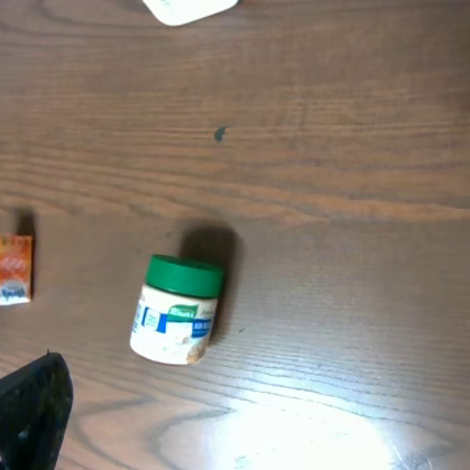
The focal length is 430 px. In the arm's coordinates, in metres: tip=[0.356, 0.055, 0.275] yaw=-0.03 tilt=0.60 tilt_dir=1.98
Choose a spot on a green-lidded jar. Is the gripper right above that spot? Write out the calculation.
Green-lidded jar: pixel (183, 281)
Going straight down, the gripper lands at: (368, 308)
Offset right in the image: about -0.145 m
Offset up in the image: about 0.023 m
Image right, in the arm's axes = (cos(yaw), sin(yaw)) = (cos(-0.03), sin(-0.03)) = (1.000, -0.030)
Image up, in the arm's axes = (-sin(yaw), cos(yaw)) = (0.030, 1.000)
Move = offset right * image right + offset up * image up = -0.145 * (1.000, -0.030) + 0.023 * (0.030, 1.000) = (-0.144, 0.027) m
Target = tip + move = (0.356, 0.055) + (-0.144, 0.027) = (0.212, 0.082) m
Length of the move = sqrt((-0.144)^2 + 0.027^2) = 0.147 m
Lined up (within 0.02 m)? 0.147 >= 0.02, so no
